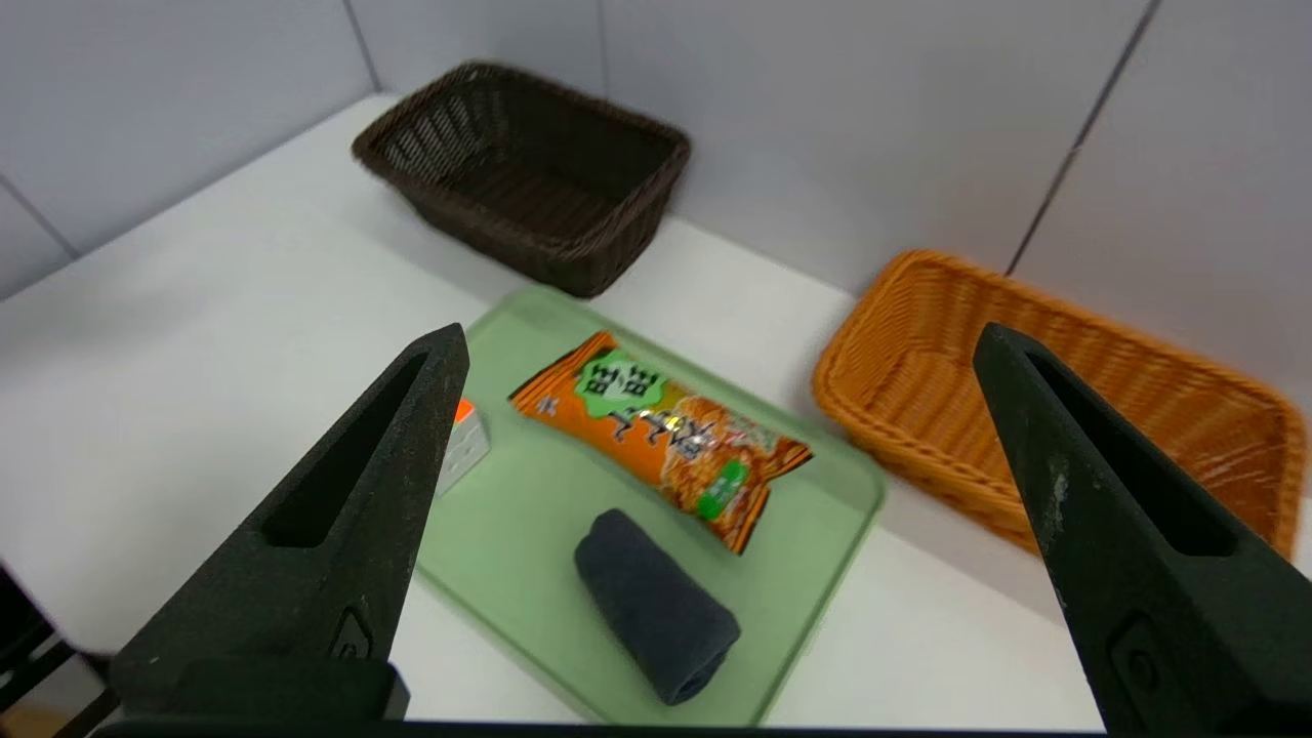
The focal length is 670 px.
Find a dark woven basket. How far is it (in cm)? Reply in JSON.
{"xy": [535, 170], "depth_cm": 74.9}
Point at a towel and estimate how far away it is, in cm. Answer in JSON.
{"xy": [677, 628], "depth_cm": 40.2}
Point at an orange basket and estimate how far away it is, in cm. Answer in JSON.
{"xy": [895, 387], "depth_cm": 55.8}
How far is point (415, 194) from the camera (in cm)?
59.1
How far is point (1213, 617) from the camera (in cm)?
6.4
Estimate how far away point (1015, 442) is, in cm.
10.3
